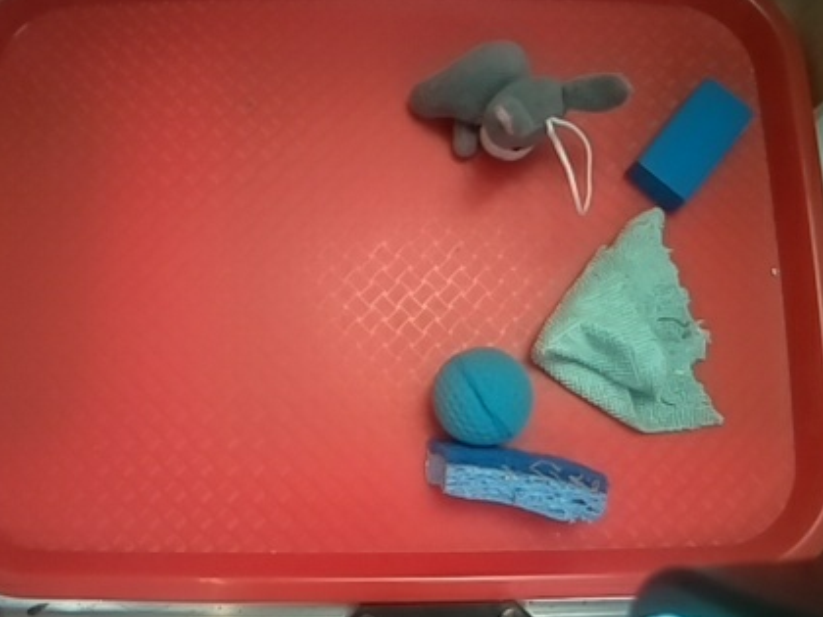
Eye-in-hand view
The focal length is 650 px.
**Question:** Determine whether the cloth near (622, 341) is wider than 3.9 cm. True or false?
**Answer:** True

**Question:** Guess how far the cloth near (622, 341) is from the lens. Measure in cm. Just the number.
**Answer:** 27.6

